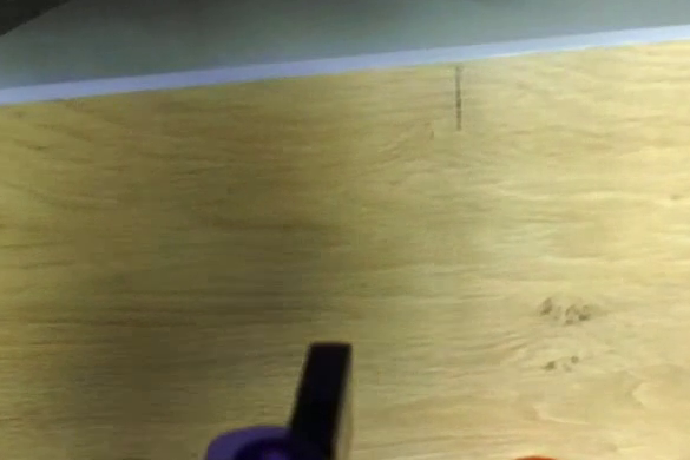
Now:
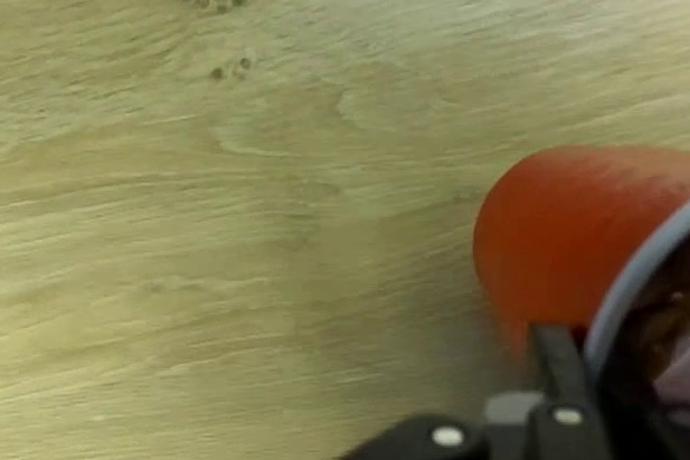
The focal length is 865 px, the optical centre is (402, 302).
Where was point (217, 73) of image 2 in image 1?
[550, 365]
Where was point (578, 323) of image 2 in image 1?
moved
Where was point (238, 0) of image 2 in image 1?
[583, 317]
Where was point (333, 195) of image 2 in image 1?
[609, 451]
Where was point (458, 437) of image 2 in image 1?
on the gripper
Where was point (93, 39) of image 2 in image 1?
[461, 335]
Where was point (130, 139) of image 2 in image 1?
[465, 408]
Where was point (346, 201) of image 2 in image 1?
[618, 456]
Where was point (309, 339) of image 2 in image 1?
out of view
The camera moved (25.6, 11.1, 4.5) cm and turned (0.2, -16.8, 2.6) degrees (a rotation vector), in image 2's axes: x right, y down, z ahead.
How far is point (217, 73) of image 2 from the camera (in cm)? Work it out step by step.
Same point in image 1: (550, 365)
Lens distortion: small
With the camera's turn undone = (550, 365) rotated by (-0.2, 16.8, -2.6) degrees = (837, 361)
Disparity in x = 837 - 217 = 620 px
Pixels from centre = 837 - 402 = 435 px
Depth = (focal length * move right - pixels from centre * move ahead) / disparity = (865 * 25.6 - 435 * 4.5) / 620 = (22144 - 1957.5) / 620 = 20186.5 / 620 = 32.6 cm
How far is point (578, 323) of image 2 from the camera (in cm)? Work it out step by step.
Same point in image 1: it moved, so can't triangulate
Estimated depth ~ 17.0 cm
